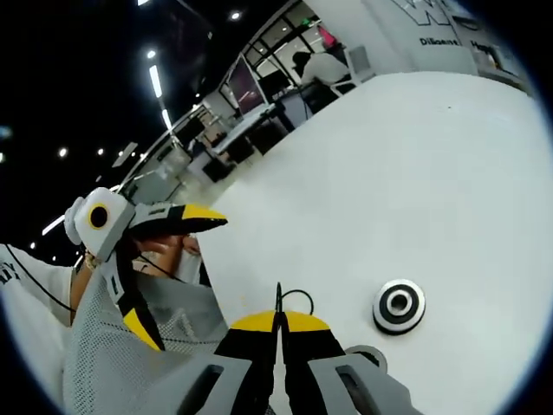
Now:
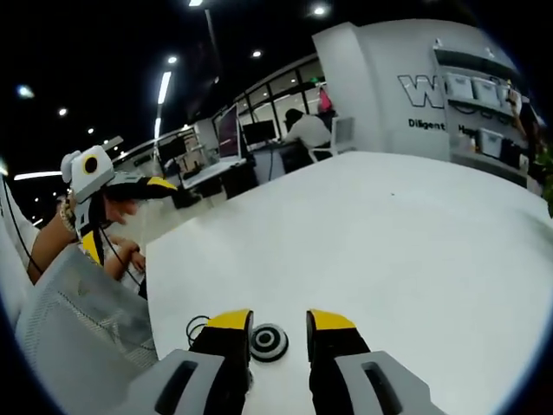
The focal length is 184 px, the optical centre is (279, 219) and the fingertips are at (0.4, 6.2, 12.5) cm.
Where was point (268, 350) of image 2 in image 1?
[402, 319]
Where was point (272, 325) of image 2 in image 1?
[406, 281]
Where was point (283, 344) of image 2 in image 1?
[421, 309]
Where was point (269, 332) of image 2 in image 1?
[403, 292]
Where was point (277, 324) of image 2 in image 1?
[411, 280]
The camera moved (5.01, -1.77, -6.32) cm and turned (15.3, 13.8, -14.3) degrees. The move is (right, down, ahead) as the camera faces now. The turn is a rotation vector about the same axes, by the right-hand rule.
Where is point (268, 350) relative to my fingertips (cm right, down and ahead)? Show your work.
In image 1: (402, 319)
Lens distortion: too large to triangulate
Estimated depth ~ 14.8 cm
Right of the camera ~ -1.1 cm
Down from the camera ~ 12.9 cm
Offset = (right, down, depth) - fingertips = (-1.1, 12.9, 14.8) - (0.4, 6.2, 12.5) = (-1.5, 6.7, 2.3) cm
If I closed now, would that point be between the fingertips? no
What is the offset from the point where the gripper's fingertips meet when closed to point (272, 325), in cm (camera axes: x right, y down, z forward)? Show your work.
In image 1: (406, 281)
Lens distortion: too large to triangulate
Estimated depth ~ 17.5 cm
Right of the camera ~ -0.8 cm
Down from the camera ~ 11.4 cm
Offset = (right, down, depth) - fingertips = (-0.8, 11.4, 17.5) - (0.4, 6.2, 12.5) = (-1.2, 5.2, 5.0) cm
If I closed now, would that point be between the fingertips? no
